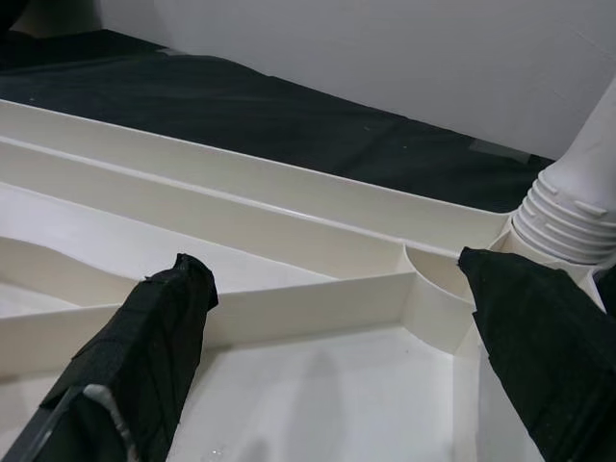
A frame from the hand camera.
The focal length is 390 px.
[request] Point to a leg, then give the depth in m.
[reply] column 569, row 211, 0.19 metres
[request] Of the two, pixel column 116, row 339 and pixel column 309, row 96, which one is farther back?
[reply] Pixel column 309, row 96 sits farther back.
